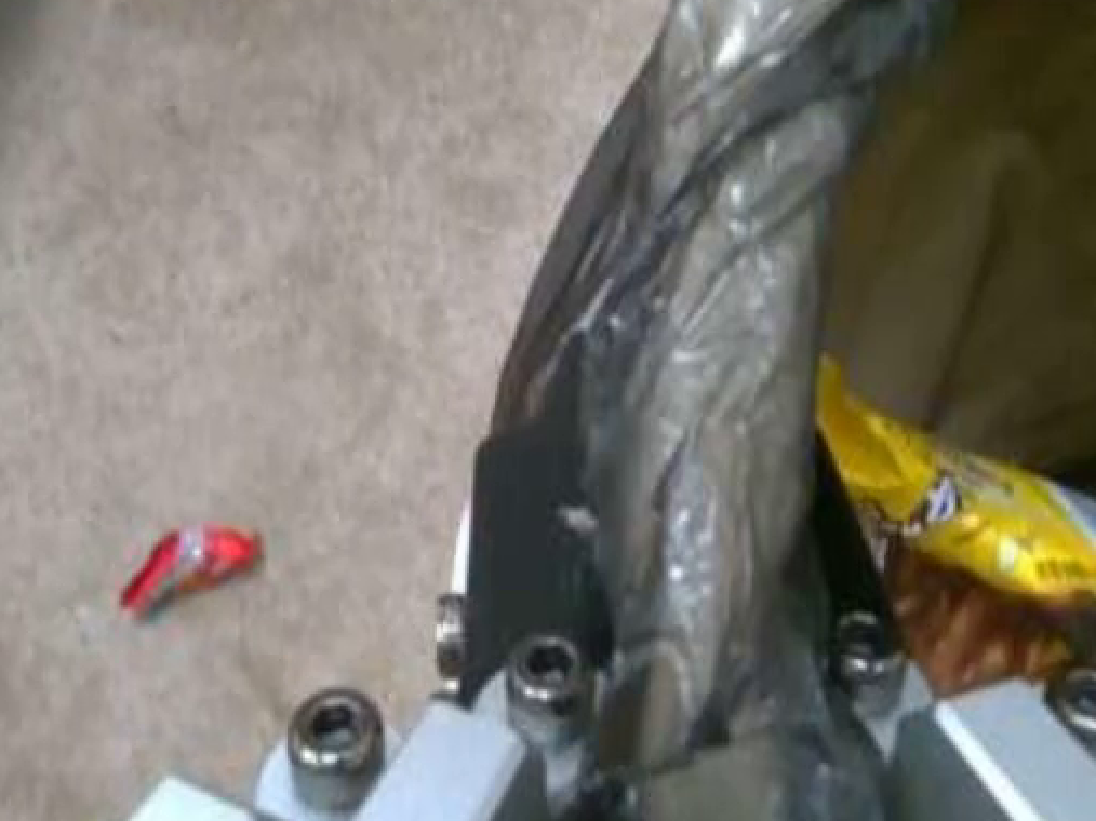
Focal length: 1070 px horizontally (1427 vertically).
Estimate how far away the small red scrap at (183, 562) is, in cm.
55.1
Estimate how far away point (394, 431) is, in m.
0.64
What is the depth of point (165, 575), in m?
0.58
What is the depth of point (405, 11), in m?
0.88
